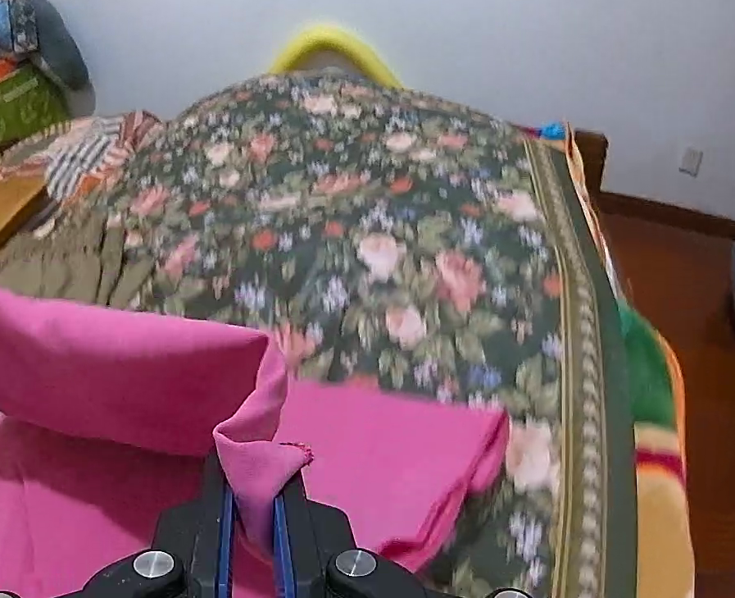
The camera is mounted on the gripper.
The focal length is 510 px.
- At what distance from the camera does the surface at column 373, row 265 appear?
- Approx. 0.43 m
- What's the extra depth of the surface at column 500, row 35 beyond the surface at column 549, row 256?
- Approx. 0.91 m
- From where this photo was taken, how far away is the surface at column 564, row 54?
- Approx. 1.36 m
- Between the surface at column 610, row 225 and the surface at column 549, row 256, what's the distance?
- Approx. 1.34 m
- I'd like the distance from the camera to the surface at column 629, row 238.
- Approx. 1.54 m
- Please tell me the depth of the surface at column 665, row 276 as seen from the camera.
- Approx. 1.40 m
